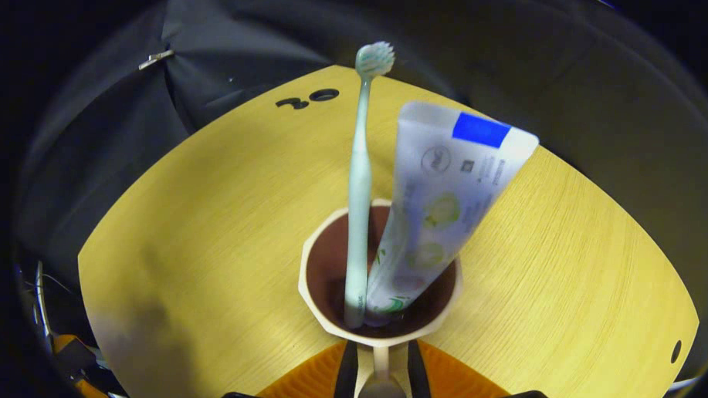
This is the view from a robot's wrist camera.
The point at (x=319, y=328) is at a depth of 17 centimetres.
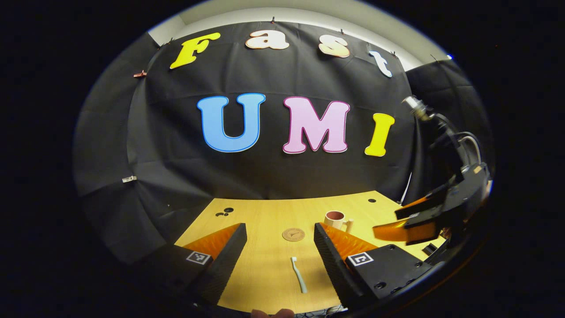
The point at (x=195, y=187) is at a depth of 71 centimetres.
